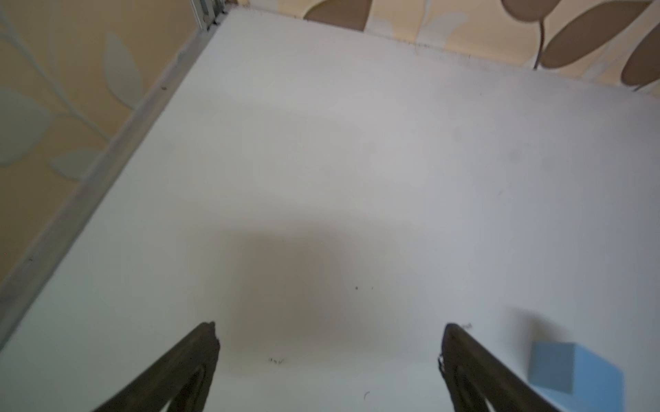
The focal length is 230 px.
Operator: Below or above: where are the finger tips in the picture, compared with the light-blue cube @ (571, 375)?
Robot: above
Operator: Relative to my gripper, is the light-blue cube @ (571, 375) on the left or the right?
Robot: right
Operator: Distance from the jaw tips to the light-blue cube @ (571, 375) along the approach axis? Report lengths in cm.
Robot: 2.1
